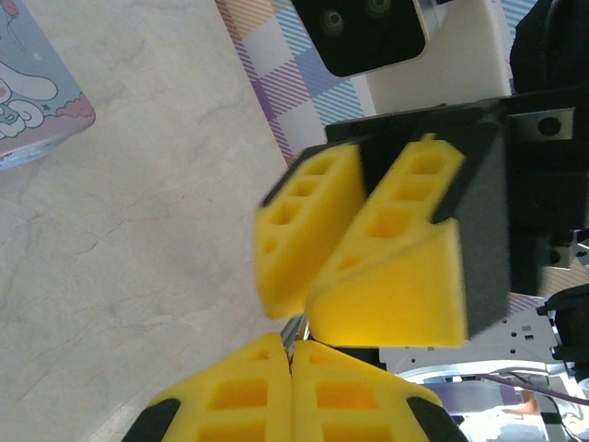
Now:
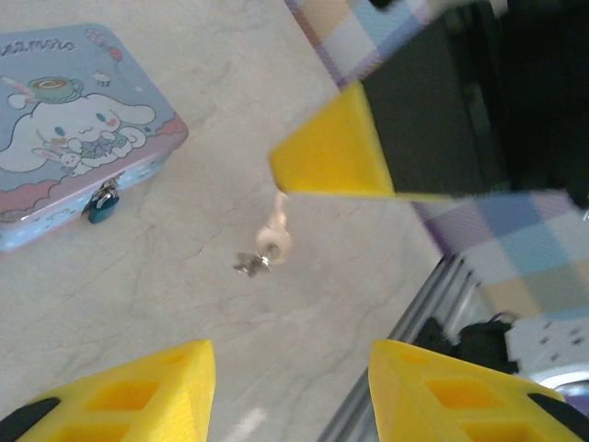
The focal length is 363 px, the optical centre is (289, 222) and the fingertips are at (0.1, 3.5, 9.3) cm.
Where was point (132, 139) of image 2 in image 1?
[25, 116]
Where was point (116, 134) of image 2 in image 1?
[4, 108]
